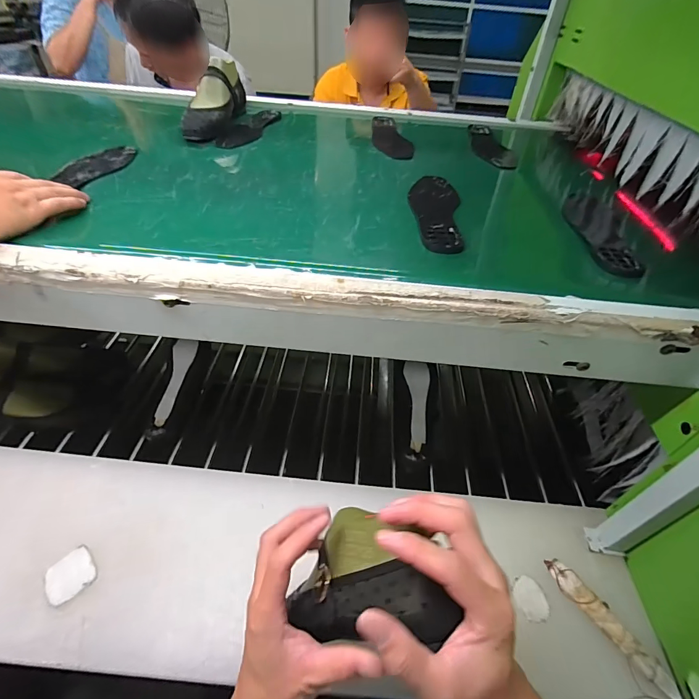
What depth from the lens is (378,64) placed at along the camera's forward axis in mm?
1227

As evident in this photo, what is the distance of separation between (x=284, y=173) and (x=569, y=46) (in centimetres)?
69.6

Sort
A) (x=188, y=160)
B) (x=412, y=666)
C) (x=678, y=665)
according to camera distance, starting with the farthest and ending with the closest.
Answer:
(x=188, y=160), (x=678, y=665), (x=412, y=666)

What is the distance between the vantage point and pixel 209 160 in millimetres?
661

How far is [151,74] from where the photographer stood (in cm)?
122.8

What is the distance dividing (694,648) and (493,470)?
307 millimetres

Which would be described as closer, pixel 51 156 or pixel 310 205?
pixel 310 205

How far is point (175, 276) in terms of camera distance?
1.305 ft

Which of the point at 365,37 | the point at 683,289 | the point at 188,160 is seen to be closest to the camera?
the point at 683,289

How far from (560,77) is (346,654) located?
115.9cm

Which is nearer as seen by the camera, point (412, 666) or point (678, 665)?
point (412, 666)

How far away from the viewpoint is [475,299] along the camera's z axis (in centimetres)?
39.3

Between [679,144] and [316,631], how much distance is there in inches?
29.62

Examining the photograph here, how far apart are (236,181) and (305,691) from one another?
2.063 feet

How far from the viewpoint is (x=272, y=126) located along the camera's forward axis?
31.49 inches

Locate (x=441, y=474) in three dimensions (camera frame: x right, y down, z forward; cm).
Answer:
(16.1, 21.8, 66.3)

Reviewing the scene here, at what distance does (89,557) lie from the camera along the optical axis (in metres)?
0.486

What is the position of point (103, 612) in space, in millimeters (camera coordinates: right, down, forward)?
(-289, 309, 451)

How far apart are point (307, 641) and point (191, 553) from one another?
253 mm

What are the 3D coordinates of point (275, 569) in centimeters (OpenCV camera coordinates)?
(-6.1, 18.2, 31.7)

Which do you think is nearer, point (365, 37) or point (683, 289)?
point (683, 289)

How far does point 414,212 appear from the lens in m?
0.560

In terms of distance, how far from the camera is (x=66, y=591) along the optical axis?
45.6 cm
